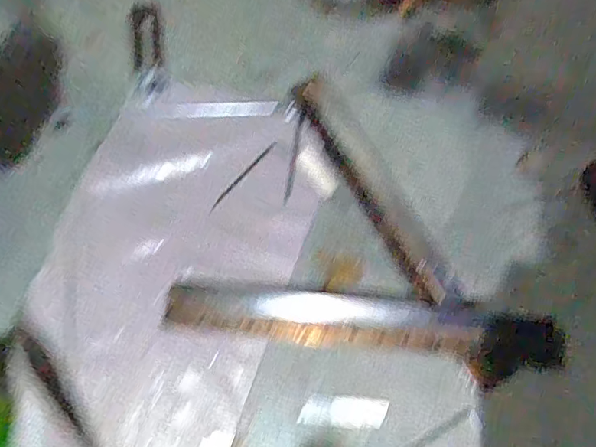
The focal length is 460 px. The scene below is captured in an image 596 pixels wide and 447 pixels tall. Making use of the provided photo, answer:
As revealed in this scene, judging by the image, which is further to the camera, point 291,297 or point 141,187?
point 141,187

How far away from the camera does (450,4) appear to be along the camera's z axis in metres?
0.503

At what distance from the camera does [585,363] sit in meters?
0.465

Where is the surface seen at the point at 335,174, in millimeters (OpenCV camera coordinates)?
(49, -64, 602)

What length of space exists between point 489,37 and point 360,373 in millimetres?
431

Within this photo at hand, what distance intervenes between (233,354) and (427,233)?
28.2 cm

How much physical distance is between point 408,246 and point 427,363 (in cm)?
14.4

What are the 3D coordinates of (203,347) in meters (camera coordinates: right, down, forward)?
(-0.111, 0.146, 0.553)

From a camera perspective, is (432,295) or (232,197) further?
(232,197)

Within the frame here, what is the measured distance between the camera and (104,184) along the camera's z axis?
0.608 m

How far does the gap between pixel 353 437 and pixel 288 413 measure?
0.078 m

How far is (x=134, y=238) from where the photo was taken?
1.909 ft

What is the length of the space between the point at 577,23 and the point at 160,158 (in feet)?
1.709

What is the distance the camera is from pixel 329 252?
1.925ft

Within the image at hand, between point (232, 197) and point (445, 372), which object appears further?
point (232, 197)

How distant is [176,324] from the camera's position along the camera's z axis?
1.822 ft

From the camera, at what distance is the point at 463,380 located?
0.513 meters

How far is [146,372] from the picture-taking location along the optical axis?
548 mm

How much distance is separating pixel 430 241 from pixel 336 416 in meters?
0.241

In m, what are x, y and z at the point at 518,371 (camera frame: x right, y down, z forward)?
(0.239, 0.160, 0.494)

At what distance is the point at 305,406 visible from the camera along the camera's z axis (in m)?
0.540
